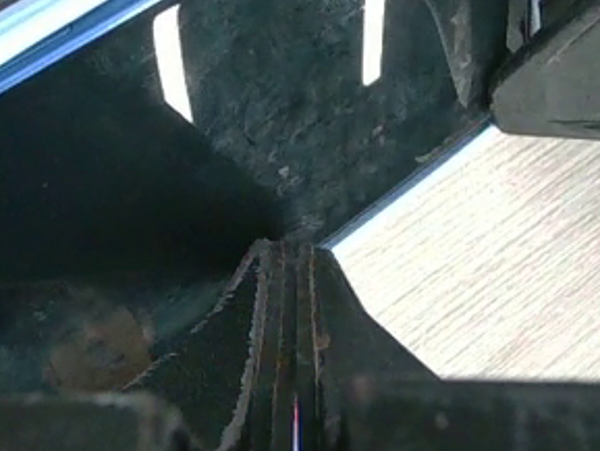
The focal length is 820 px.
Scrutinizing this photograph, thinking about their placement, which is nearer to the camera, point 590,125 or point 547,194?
point 590,125

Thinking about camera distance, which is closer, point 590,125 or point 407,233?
point 590,125

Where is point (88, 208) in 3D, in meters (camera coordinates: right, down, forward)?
(-0.033, -0.003, 0.126)

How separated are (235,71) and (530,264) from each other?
0.132 m

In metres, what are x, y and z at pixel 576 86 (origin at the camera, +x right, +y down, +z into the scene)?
(0.054, -0.027, 0.158)

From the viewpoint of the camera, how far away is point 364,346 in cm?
9.6

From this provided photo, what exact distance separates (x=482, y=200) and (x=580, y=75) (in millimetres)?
52

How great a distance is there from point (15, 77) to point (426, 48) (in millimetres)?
76

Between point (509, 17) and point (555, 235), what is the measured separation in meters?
0.091

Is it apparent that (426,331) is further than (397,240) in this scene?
Yes

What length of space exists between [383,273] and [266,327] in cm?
9.6

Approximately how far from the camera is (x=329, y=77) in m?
0.140

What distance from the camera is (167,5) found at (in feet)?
0.374

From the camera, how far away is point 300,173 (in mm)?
149

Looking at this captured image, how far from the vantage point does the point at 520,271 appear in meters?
0.229

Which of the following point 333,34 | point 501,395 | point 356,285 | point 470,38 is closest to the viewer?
point 501,395

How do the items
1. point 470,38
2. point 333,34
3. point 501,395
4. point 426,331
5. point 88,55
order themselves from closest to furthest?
point 501,395, point 88,55, point 333,34, point 470,38, point 426,331

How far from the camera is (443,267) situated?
207 millimetres

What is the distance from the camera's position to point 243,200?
0.475 ft

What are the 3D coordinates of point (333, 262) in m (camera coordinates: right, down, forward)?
(0.005, 0.006, 0.131)

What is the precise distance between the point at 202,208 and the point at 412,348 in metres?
0.096

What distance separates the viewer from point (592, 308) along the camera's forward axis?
26.7 cm

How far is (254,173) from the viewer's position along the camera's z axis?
143 millimetres
